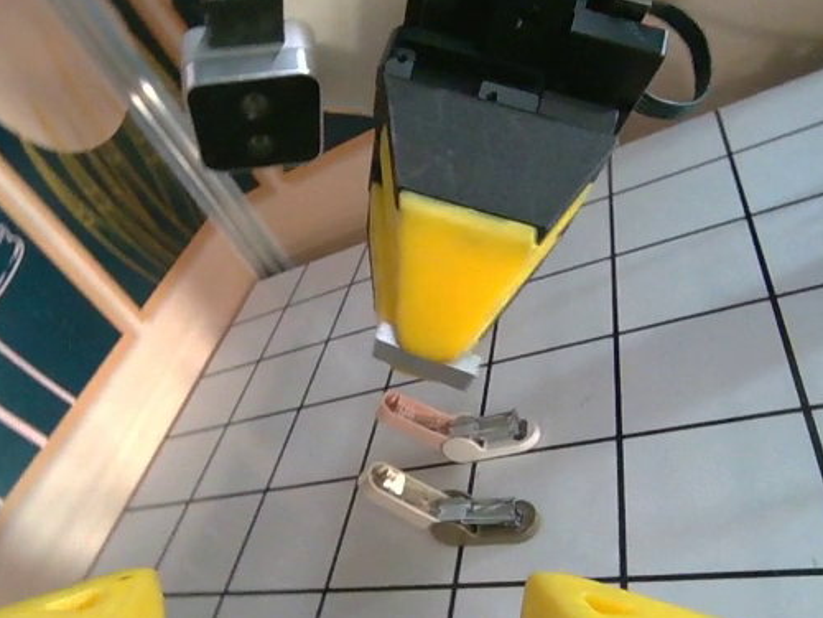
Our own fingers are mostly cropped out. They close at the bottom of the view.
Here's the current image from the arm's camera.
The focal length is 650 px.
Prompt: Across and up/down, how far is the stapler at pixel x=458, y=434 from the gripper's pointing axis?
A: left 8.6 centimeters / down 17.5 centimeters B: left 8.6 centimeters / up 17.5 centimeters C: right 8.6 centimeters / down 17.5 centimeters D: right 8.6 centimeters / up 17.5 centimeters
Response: C

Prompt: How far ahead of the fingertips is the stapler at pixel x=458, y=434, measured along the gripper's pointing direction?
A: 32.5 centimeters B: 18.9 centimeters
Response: A

